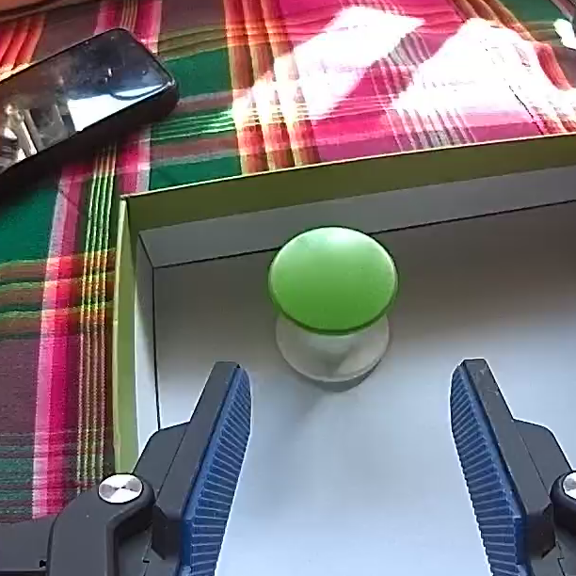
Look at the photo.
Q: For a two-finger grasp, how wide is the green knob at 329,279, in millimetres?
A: 33 millimetres
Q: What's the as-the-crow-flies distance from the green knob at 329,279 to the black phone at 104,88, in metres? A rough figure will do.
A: 0.15 metres
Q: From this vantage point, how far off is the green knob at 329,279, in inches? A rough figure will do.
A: 6 inches
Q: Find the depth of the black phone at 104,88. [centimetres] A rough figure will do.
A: 23 centimetres
